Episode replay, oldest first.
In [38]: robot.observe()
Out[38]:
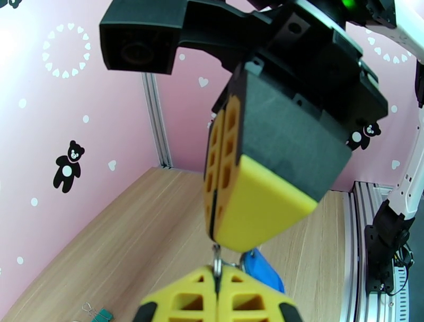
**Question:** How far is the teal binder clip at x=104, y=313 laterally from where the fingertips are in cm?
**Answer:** left: 22.5 centimetres

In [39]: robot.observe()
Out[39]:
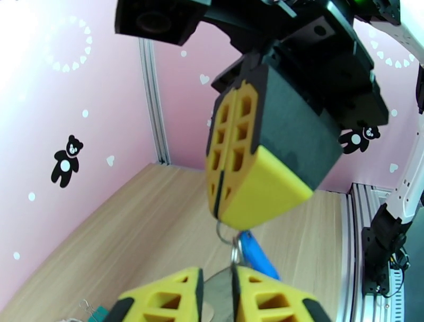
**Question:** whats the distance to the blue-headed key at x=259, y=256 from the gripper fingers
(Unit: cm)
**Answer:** about 2.1 centimetres

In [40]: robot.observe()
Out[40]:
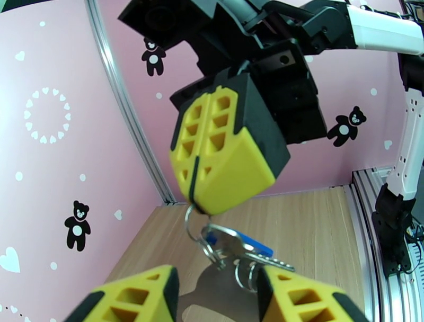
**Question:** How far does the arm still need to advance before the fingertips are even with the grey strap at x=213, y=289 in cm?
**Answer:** about 21.5 centimetres

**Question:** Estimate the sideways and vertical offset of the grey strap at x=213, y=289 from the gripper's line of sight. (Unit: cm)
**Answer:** left: 1.3 centimetres, down: 37.4 centimetres

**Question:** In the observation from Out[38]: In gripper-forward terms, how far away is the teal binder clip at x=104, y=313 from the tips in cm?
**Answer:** about 8.7 centimetres

